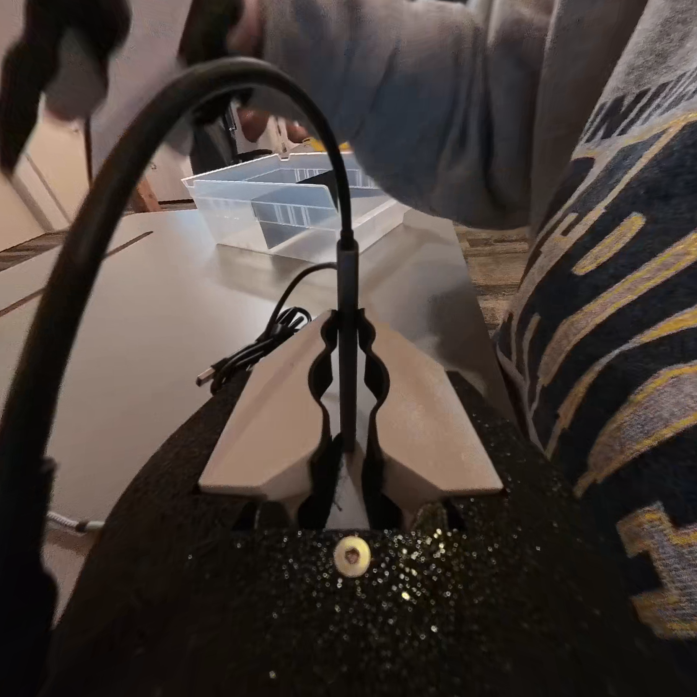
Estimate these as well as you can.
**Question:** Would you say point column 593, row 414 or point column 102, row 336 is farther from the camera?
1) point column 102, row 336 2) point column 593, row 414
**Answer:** 1

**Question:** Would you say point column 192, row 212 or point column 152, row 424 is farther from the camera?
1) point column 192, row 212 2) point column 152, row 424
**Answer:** 1

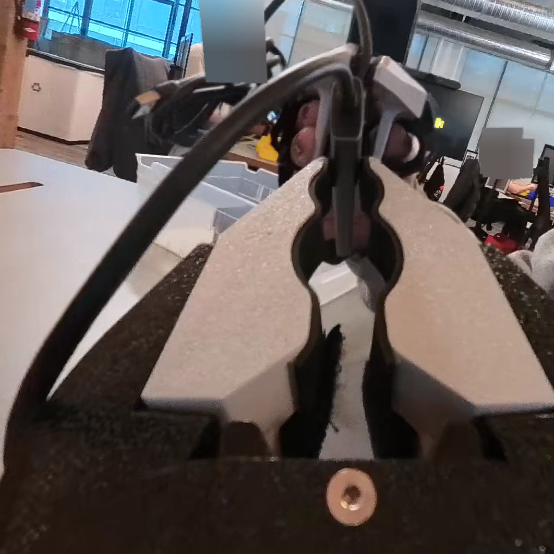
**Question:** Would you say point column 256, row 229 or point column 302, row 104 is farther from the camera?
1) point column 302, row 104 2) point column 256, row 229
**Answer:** 1

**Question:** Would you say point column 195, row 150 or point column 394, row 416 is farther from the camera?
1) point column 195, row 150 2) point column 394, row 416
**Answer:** 2

